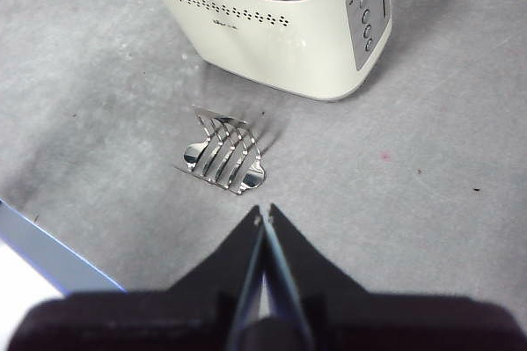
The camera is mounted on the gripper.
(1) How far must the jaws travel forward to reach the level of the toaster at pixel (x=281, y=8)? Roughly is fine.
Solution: around 10in
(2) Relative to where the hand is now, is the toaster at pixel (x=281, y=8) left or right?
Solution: right
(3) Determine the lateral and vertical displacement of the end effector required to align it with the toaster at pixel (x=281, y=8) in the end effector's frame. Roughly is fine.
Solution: right 1in, up 2in
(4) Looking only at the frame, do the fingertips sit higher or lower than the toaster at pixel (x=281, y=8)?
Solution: lower
